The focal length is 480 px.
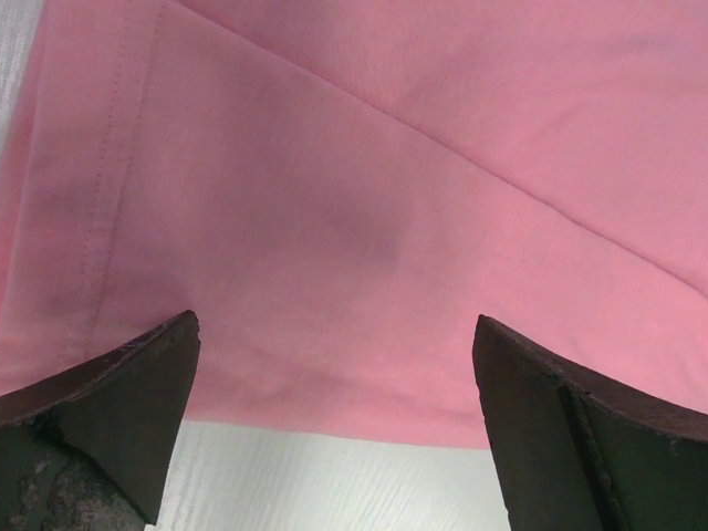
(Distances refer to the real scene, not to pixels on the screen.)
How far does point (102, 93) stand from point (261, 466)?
147 millimetres

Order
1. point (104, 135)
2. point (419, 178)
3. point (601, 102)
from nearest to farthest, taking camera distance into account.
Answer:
point (104, 135), point (419, 178), point (601, 102)

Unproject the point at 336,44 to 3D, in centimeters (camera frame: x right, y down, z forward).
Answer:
(-0.5, -6.7, 14.5)

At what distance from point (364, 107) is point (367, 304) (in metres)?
0.072

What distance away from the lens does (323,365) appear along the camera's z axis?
0.186m

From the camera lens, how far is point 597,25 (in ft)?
0.604

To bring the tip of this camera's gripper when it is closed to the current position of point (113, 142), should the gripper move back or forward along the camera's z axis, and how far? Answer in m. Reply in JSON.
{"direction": "back", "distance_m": 0.020}

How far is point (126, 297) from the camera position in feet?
0.473

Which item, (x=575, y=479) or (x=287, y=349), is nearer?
(x=575, y=479)

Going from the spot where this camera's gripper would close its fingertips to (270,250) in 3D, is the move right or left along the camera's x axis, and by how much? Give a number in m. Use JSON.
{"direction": "left", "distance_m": 0.022}

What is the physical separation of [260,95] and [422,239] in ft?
0.262

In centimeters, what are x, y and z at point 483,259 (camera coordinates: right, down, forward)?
(5.4, -0.2, 20.1)

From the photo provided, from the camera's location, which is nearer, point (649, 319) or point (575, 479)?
point (575, 479)

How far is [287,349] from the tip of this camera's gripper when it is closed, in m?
0.035

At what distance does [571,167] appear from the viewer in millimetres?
204

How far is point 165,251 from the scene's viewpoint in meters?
0.145

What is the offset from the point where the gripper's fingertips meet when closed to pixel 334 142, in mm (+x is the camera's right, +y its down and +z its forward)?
(0, -59, 7)

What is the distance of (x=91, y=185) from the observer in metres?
0.130

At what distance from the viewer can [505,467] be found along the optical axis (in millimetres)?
121

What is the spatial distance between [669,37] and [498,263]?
0.384 feet

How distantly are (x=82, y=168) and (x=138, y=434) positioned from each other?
74mm

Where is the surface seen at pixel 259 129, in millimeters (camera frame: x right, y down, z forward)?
(-29, -41, 144)

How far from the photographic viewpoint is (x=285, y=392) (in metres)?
0.183

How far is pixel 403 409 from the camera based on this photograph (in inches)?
8.41

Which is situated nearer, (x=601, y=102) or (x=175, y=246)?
(x=175, y=246)

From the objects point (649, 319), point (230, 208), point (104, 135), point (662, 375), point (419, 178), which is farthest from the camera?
point (662, 375)

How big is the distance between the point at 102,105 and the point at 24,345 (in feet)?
0.241
